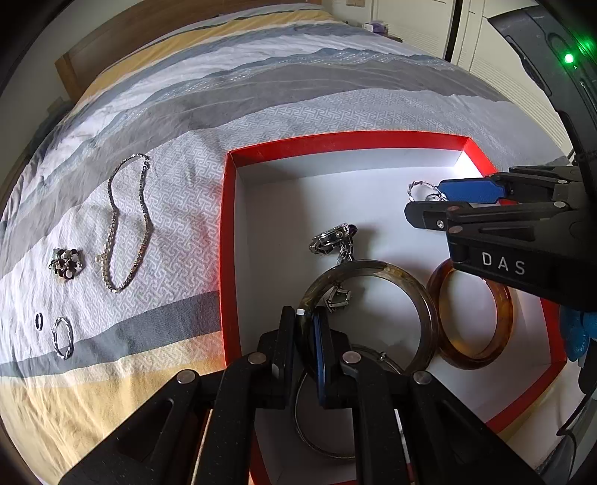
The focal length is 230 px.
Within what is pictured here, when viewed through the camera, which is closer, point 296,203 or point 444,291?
point 444,291

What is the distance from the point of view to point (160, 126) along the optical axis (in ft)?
0.726

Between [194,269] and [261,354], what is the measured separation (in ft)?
0.260

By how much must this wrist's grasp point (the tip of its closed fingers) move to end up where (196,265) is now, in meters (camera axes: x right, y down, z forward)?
(-0.067, -0.027, 0.003)

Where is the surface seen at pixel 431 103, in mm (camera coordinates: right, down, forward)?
(173, -203, 225)

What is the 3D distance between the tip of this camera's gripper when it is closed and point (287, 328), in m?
0.035

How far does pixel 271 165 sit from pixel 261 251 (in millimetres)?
63

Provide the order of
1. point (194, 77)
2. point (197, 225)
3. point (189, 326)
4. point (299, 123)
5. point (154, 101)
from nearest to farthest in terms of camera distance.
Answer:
point (189, 326) < point (197, 225) < point (299, 123) < point (154, 101) < point (194, 77)

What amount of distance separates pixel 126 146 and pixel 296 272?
0.290 m

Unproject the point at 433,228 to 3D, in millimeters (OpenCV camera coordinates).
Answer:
(81, -16, 127)

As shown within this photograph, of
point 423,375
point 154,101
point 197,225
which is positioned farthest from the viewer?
point 154,101

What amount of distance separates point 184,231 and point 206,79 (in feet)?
1.138

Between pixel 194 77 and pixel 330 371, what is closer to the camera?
pixel 330 371

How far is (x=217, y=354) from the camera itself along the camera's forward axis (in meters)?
0.109

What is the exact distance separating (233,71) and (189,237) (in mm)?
361

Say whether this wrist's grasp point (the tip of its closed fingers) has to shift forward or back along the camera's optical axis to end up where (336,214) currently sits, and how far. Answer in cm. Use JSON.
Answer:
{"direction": "forward", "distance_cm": 2.3}

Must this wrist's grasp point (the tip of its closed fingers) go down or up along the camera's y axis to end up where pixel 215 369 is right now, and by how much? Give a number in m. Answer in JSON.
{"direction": "down", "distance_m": 0.026}

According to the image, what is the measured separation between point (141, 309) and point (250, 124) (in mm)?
195

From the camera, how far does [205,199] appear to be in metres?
0.160

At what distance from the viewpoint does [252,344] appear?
0.369 feet

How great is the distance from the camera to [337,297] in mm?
125

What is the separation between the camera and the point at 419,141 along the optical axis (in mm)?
150

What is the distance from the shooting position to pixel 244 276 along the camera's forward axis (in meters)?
0.125

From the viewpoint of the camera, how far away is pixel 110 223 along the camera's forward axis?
0.513 ft

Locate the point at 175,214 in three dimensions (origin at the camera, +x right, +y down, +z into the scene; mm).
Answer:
(-97, -30, 154)

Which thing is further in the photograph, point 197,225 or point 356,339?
point 197,225

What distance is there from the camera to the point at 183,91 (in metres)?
0.279
